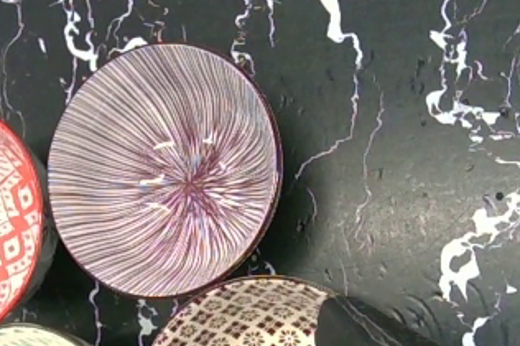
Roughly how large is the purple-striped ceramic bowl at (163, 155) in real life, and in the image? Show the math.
Real size ≈ 11.1 cm
Edges: (164, 45), (164, 297)
Size in pixels = 297 - 45 = 252 px
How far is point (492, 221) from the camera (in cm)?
27.7
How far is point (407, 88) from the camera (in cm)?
29.5
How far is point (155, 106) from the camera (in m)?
0.32
